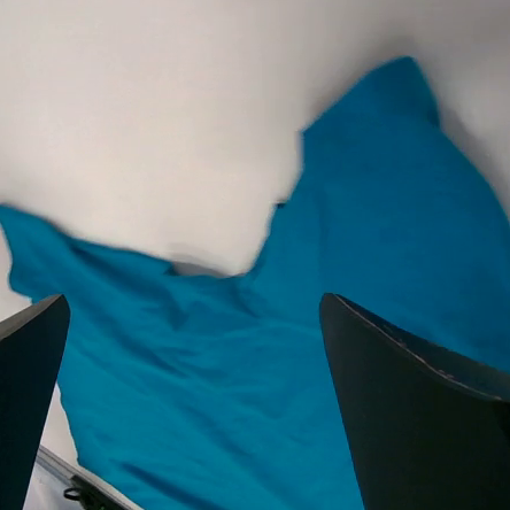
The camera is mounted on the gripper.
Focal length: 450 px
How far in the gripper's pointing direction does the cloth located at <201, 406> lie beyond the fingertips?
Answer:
approx. 0.073 m
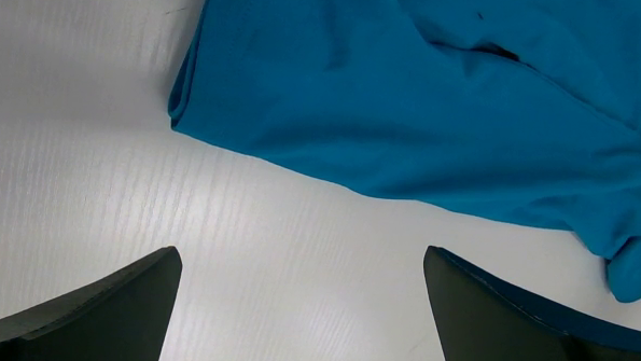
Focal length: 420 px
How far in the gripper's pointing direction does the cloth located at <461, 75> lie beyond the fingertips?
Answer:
approx. 0.114 m
